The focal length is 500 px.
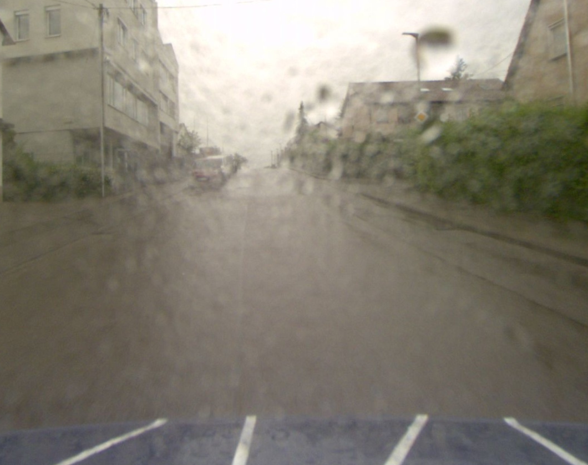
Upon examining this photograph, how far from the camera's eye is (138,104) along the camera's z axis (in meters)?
33.3

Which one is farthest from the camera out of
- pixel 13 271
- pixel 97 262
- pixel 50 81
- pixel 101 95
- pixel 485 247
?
pixel 50 81

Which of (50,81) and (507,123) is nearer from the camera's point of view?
(507,123)

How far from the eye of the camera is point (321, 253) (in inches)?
356

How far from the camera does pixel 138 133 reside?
33.1m

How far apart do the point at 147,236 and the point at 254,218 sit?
3.25 metres

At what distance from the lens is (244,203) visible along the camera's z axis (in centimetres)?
1837

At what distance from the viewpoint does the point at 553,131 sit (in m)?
10.8

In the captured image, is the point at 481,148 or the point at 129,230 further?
the point at 481,148

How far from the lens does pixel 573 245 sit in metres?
10.5

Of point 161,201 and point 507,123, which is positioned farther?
point 161,201

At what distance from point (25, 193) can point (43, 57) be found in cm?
878

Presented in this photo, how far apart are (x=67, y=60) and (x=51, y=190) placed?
853 cm

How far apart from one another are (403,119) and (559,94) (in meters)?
31.4

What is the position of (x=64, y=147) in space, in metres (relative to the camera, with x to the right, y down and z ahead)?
(-12.24, -4.44, 25.31)

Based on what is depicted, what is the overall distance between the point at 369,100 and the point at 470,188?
34.5 m

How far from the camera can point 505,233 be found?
10.5 m

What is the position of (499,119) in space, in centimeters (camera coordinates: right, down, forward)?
(519, -296, 1321)

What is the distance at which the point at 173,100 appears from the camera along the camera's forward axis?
58306 mm

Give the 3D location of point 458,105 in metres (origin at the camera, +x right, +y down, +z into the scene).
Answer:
(15.18, -12.09, 47.82)

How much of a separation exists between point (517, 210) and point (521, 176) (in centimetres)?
99

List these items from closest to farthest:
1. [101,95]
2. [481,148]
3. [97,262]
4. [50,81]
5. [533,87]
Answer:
[97,262] → [481,148] → [533,87] → [101,95] → [50,81]

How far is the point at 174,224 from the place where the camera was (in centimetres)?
1341
